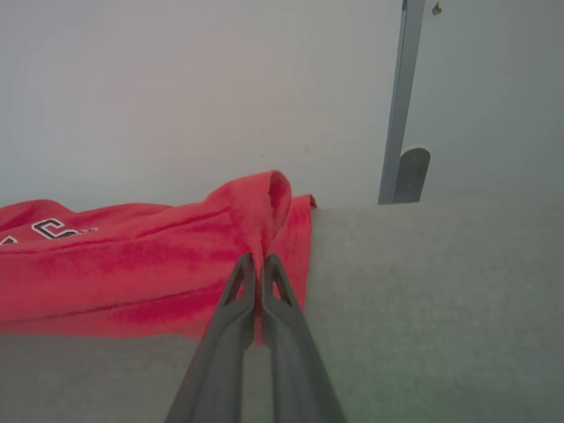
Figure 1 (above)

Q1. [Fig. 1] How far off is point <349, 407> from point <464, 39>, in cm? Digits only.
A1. 43.4

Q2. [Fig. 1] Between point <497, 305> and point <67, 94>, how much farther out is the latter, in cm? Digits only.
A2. 17.1

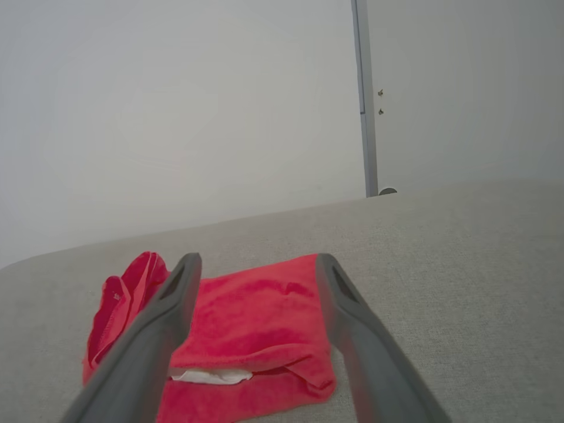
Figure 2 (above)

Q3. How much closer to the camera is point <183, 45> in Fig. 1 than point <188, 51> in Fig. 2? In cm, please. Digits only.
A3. 23.4

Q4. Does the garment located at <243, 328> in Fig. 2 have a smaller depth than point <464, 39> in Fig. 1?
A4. yes

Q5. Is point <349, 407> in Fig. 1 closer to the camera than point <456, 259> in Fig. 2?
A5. yes

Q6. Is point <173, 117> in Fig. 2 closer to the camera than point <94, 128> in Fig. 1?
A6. no

